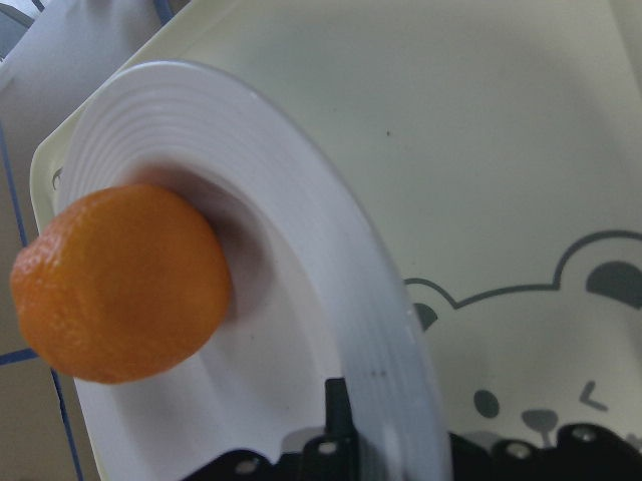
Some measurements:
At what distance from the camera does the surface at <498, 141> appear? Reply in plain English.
The camera is 0.158 meters from the surface at <498, 141>.

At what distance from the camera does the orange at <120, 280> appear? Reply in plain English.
The camera is 0.157 meters from the orange at <120, 280>.

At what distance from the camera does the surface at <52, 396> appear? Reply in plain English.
The camera is 0.392 meters from the surface at <52, 396>.

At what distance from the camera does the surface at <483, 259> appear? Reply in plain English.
The camera is 0.166 meters from the surface at <483, 259>.

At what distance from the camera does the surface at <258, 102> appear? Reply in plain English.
The camera is 0.120 meters from the surface at <258, 102>.

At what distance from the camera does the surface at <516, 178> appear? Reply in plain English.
The camera is 0.156 meters from the surface at <516, 178>.

